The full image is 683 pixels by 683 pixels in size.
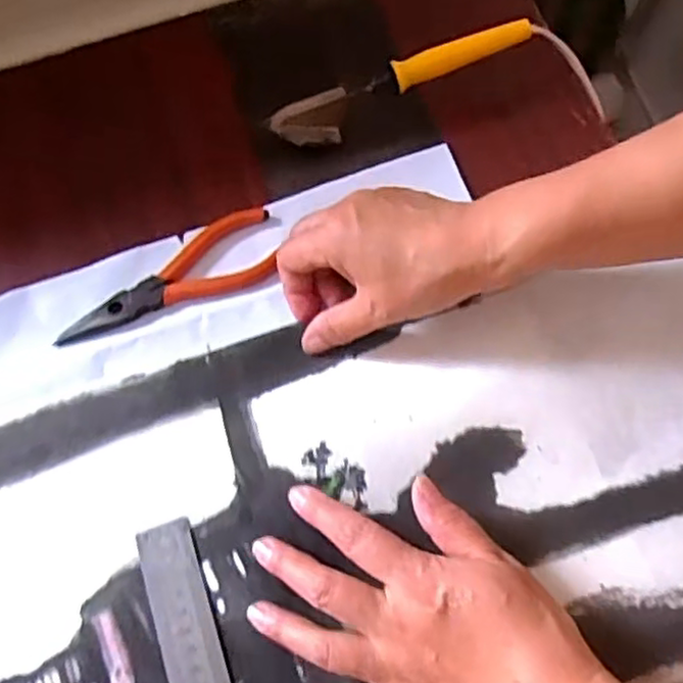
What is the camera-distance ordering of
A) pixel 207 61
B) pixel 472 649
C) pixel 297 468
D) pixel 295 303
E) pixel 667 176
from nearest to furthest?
pixel 472 649 → pixel 667 176 → pixel 297 468 → pixel 295 303 → pixel 207 61

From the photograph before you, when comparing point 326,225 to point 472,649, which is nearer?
point 472,649

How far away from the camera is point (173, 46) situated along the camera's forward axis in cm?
53.9

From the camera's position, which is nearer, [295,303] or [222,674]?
[222,674]

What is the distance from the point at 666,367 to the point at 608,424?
50mm

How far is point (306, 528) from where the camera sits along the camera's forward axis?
0.37 metres

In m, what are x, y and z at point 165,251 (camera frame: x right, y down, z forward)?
(-0.115, -0.059, 0.463)

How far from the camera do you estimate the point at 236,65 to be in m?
0.55

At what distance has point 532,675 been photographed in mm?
294

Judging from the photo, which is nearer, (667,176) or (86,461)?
(667,176)

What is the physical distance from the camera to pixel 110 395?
0.42 meters

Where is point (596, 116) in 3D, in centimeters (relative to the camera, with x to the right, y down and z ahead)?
(17.8, -15.7, 49.4)

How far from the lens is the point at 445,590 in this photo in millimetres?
320

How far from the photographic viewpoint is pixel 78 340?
0.44 metres

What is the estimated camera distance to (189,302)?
1.450 feet

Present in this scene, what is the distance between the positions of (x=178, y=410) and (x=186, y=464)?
0.107 feet

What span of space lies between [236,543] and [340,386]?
107mm

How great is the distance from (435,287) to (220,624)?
21.3cm

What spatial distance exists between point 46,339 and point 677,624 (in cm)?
39.5

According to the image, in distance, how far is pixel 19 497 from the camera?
40.0 cm

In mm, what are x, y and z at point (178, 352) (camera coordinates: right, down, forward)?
(-101, 7, 432)

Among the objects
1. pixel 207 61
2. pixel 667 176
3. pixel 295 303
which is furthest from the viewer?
pixel 207 61

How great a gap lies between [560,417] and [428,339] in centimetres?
8.9
